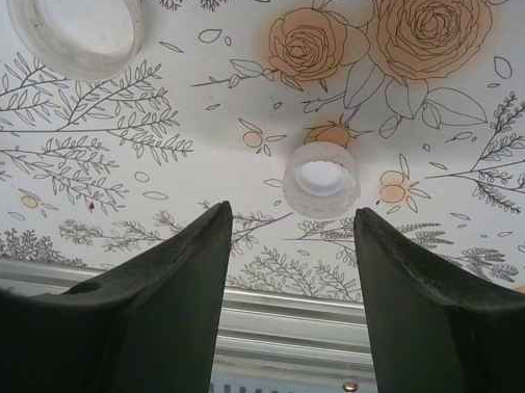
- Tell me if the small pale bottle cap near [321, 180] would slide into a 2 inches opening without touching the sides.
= yes
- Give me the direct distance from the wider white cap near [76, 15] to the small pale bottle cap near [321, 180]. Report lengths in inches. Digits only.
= 4.3
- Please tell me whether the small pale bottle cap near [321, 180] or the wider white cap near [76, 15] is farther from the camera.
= small pale bottle cap
